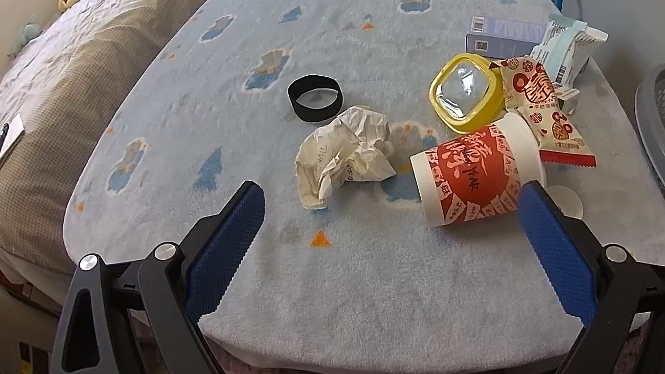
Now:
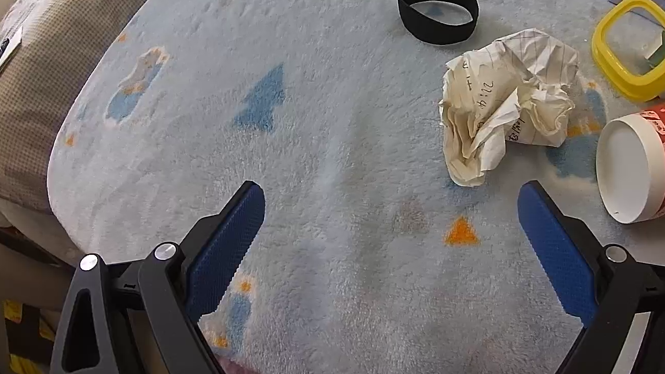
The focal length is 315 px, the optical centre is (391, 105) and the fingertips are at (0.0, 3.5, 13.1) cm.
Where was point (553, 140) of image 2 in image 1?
[371, 177]
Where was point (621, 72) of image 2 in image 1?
[449, 117]
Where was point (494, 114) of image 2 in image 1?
[326, 165]
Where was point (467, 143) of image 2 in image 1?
[315, 184]
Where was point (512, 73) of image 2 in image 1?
[342, 138]
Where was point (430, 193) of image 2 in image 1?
[302, 217]
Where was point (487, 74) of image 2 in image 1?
[322, 141]
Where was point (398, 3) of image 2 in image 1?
[289, 97]
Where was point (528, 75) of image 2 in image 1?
[354, 137]
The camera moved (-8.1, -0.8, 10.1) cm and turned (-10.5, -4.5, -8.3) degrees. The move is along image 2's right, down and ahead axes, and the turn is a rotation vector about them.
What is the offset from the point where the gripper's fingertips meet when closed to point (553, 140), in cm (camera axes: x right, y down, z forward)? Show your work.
Match in image 1: (371, 177)
Lens distortion: too large to triangulate
Estimated depth ≈ 14.1 cm
Right of the camera ≈ 8.0 cm
Down from the camera ≈ 1.8 cm
Offset = (right, down, depth) - fingertips = (8.0, 1.8, 14.1) - (0.0, 3.5, 13.1) = (8.0, -1.7, 1.0) cm
Between the fingers? no
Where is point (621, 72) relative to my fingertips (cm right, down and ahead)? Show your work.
Match in image 1: (449, 117)
Lens distortion: too large to triangulate
Estimated depth ≈ 16.9 cm
Right of the camera ≈ 15.5 cm
Down from the camera ≈ -2.2 cm
Offset = (right, down, depth) - fingertips = (15.5, -2.2, 16.9) - (0.0, 3.5, 13.1) = (15.5, -5.7, 3.8) cm
Between the fingers? no
